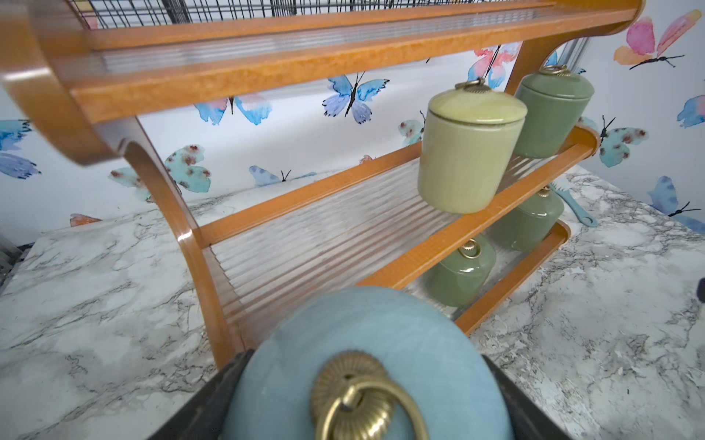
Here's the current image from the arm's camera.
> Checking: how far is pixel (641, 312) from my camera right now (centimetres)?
Looks like 34.9 cm.
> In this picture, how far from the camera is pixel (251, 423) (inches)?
The depth is 2.4 in.
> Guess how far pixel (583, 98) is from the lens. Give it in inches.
I'd say 10.7 in.
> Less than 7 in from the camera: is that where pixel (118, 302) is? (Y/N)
N.
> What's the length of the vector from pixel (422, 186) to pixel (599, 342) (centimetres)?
Around 31.4 cm.
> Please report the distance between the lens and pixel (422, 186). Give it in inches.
That's 9.8 in.
